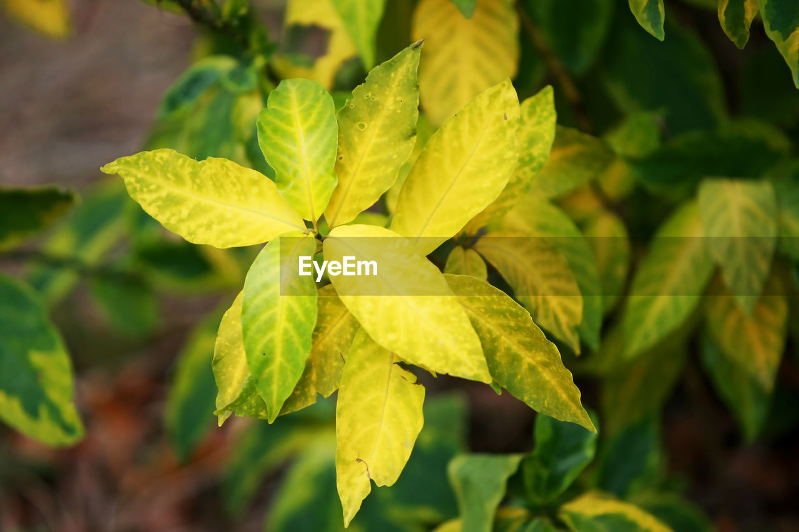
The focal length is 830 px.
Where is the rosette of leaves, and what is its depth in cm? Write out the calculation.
Location: (406, 286)
Edges: (114, 162), (578, 342)
Size in the image = √((578 - 114)² + (342 - 162)²) = 498 px
Actual size ≈ 23.2 cm
Depth = focal length · actual size / size in the image = 830 · 23.2 / 498 = 38.7 cm
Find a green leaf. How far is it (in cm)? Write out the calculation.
Location: (206, 197)
Edges: (102, 167), (304, 229)
Size in the image = √((304 - 102)² + (229 - 167)²) = 211 px
Actual size ≈ 9.7 cm
Depth = focal length · actual size / size in the image = 830 · 9.7 / 211 = 38.2 cm
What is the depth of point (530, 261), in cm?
45.2
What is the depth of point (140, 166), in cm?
37.6
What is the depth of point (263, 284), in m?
0.372
